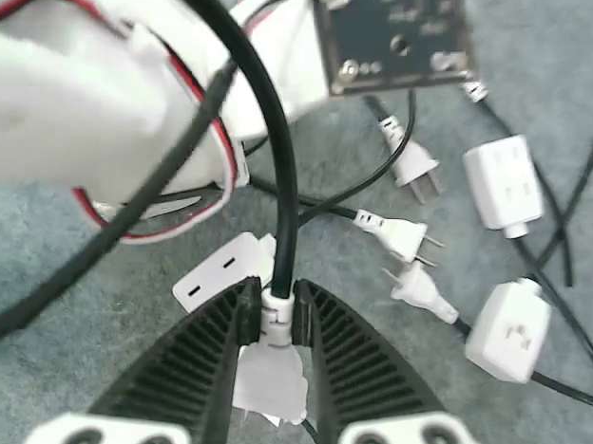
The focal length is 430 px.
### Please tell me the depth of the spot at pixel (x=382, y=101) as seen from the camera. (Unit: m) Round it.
0.26m

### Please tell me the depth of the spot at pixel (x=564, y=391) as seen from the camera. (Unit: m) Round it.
0.25m

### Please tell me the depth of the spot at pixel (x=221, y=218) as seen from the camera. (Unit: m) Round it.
0.24m

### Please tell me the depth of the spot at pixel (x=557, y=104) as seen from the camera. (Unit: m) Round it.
0.27m

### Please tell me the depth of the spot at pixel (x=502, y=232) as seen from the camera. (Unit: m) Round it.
0.26m

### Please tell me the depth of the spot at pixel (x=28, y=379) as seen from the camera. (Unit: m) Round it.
0.22m

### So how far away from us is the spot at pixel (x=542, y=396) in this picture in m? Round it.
0.25m

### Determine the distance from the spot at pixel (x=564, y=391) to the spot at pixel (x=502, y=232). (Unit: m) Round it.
0.10m

